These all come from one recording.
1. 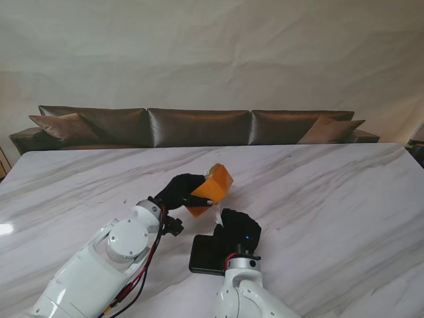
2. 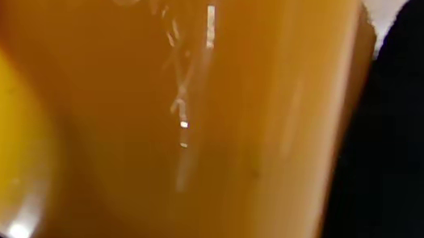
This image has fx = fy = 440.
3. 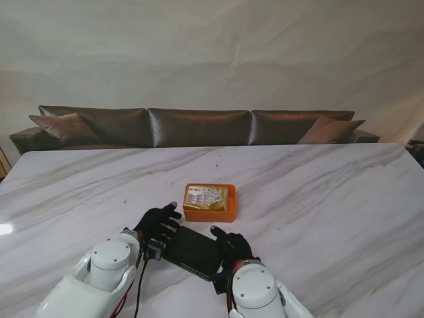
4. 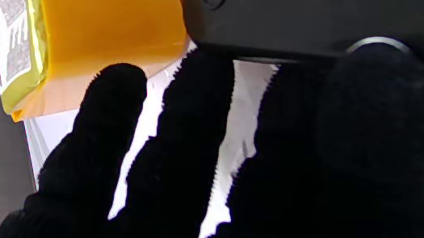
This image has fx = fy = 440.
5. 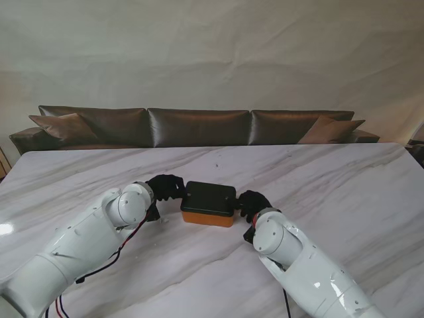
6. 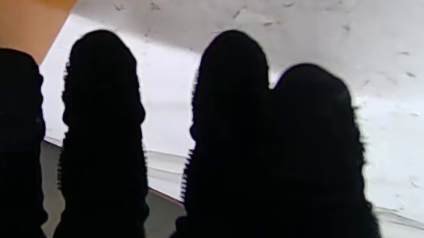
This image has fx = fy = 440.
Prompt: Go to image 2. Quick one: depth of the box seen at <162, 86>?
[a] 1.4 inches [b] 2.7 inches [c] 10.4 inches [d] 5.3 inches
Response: b

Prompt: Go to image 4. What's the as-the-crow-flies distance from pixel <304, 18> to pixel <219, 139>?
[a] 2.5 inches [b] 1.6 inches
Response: b

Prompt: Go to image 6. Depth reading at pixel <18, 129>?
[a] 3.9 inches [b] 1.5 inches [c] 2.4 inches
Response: a

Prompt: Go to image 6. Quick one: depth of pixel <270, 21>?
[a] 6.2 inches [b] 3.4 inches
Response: a

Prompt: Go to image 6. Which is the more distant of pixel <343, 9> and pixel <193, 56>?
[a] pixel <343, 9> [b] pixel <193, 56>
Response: b

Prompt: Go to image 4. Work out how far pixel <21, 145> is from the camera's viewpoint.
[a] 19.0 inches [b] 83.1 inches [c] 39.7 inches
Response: a

